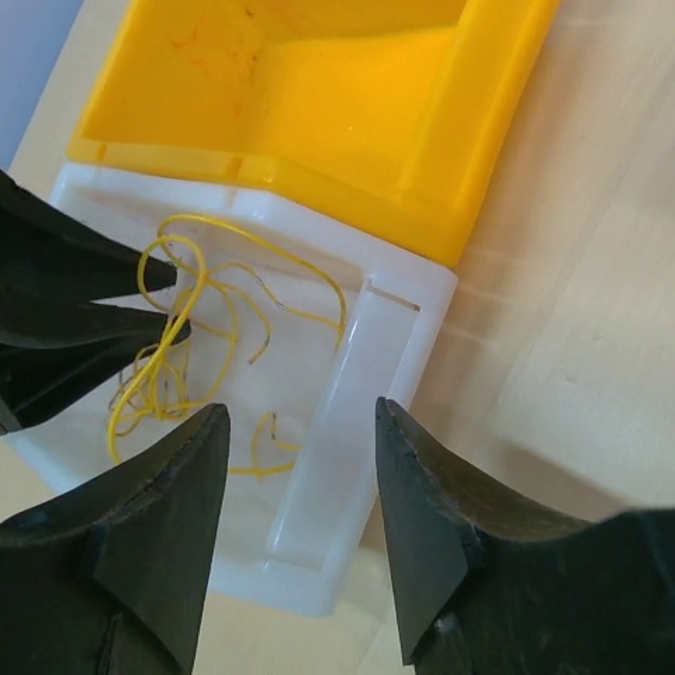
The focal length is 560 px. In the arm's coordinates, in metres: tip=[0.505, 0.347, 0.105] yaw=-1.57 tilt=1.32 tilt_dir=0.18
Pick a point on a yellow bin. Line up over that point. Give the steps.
Yellow bin: at (366, 111)
Going straight down, the gripper lands at: (363, 433)
Error right in the picture ≈ -0.006 m
Error up in the picture ≈ 0.151 m
Picture right, in the arm's axes = (cos(yaw), sin(yaw)) = (cos(-1.57), sin(-1.57)) = (0.001, -1.000)
Picture up, in the arm's axes = (-sin(yaw), cos(yaw)) = (1.000, 0.001)
Move = error right × picture right + error up × picture up = -0.006 × (0.001, -1.000) + 0.151 × (1.000, 0.001) = (0.151, 0.006) m
Target = tip + move = (0.505, 0.347) + (0.151, 0.006) = (0.656, 0.353) m
Distance to move = √(0.151² + 0.006²) = 0.151 m
Lined up already (within 0.02 m)? 0.151 ≥ 0.02, so no
